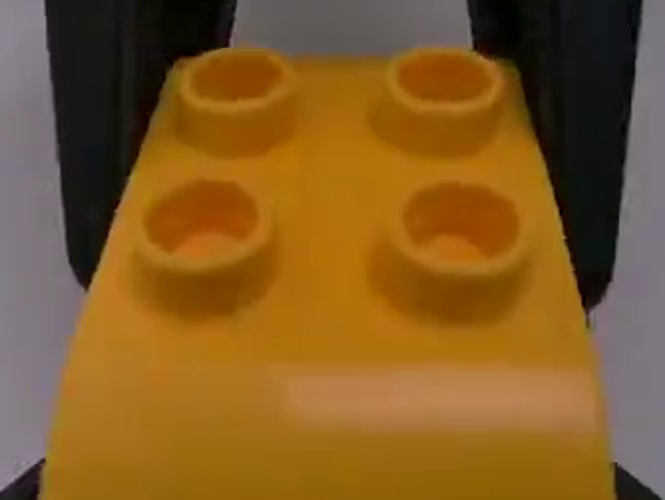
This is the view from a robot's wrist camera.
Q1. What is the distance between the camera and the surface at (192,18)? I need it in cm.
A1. 9cm from the camera.

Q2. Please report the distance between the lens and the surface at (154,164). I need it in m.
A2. Around 0.06m.

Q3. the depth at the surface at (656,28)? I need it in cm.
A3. 19cm.

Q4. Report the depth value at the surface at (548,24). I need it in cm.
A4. I'd say 6cm.

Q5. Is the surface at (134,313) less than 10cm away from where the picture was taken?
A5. yes

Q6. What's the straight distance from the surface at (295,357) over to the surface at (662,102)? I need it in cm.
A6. About 15cm.

